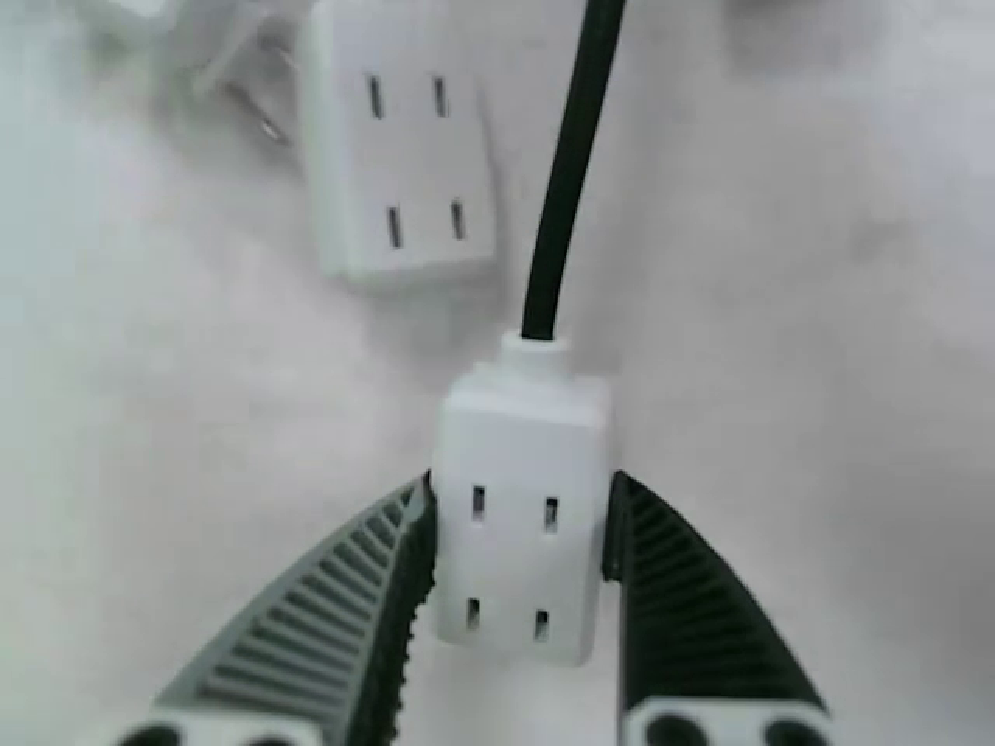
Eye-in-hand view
Q: Give an estimate of the distance between the table near [809, 233] and the white socket block near [521, 437]. Measure in mm. Format: JSON
A: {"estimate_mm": 72}
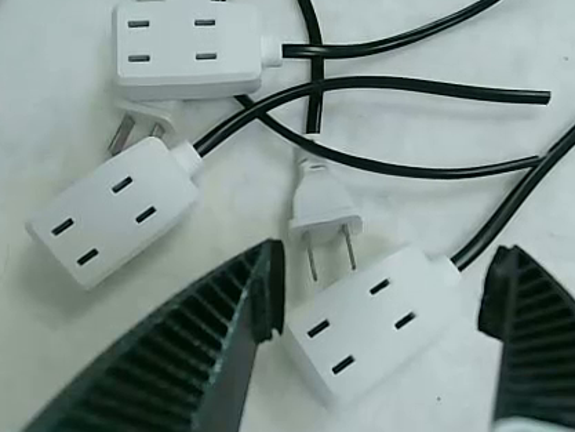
Q: Give an estimate of the distance between the small white plug near [323, 207] and the angled socket block near [372, 323]. Measure in mm. Format: JSON
A: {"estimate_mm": 43}
